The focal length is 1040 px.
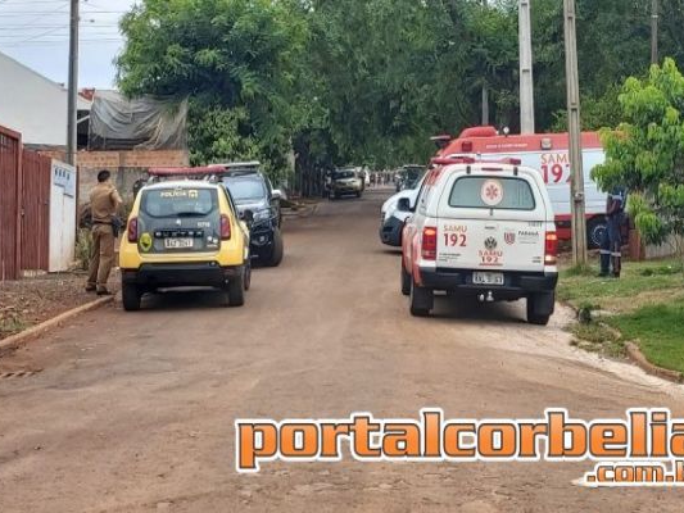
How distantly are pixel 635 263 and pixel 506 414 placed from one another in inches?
537

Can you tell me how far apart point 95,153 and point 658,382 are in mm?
25271

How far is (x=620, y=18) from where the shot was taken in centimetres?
3442

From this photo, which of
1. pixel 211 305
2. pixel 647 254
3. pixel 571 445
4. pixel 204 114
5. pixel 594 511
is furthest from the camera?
pixel 204 114

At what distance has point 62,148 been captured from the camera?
1450 inches

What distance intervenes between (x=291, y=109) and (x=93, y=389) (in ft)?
81.9

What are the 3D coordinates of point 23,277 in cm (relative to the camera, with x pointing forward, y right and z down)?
(1780, -545, 36)

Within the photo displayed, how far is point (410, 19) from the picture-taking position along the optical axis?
3555cm

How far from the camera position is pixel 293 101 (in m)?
34.4

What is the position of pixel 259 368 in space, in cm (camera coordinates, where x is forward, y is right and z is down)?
(965, -76, 104)

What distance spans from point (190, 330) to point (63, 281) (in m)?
5.80

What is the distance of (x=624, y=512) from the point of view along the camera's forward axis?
5542 millimetres

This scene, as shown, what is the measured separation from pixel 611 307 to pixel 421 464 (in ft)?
29.0

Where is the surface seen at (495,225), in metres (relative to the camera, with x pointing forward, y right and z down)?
(13.01, 1.93, -0.39)

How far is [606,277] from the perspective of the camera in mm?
17897

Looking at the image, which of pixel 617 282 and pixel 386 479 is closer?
pixel 386 479

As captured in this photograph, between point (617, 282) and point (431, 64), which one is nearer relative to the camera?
point (617, 282)

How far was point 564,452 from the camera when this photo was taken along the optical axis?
669 cm

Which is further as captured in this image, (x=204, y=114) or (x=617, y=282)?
(x=204, y=114)

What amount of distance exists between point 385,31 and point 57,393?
94.7ft

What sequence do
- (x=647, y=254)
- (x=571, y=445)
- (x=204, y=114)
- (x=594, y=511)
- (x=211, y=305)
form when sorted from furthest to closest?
1. (x=204, y=114)
2. (x=647, y=254)
3. (x=211, y=305)
4. (x=571, y=445)
5. (x=594, y=511)

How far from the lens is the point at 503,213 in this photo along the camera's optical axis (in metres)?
13.0

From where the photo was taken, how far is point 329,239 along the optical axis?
2860 centimetres
